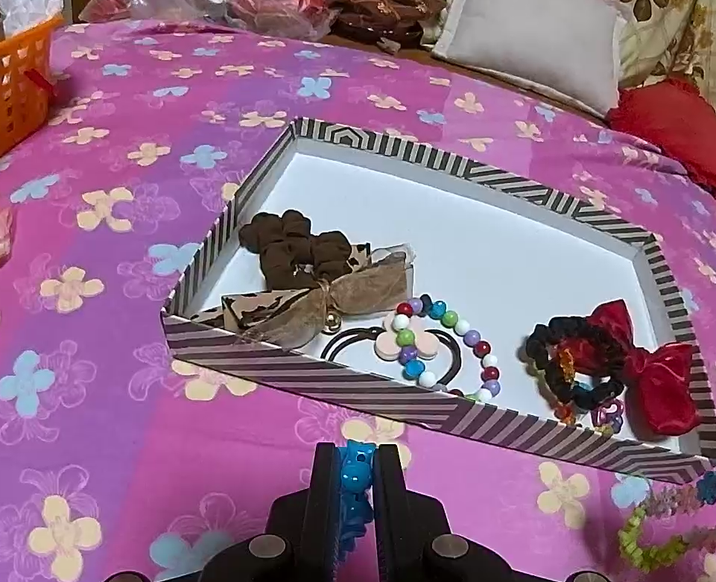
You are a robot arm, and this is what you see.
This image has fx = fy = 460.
> Guess how far pixel (121, 425) is from the lens. Measure in inches. Format: JSON
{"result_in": 7.7}
> When you look at this photo, can you tell me which of the two, pixel (667, 473) or pixel (620, 295), is positioned farther away from the camera that took it? Format: JSON
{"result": "pixel (620, 295)"}
> how far is it pixel (477, 330) to pixel (270, 116)
Measure in inches. Format: JSON
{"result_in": 12.0}
> Distance from camera: which is greater, pixel (355, 62) or pixel (270, 116)? Format: JSON
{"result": "pixel (355, 62)"}
> Between pixel (355, 62) and pixel (620, 295), how far is it? Measure in inches. Format: JSON
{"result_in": 18.6}
> What is the distance between the camera and pixel (249, 36)? Measure in inches. Format: JSON
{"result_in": 25.0}
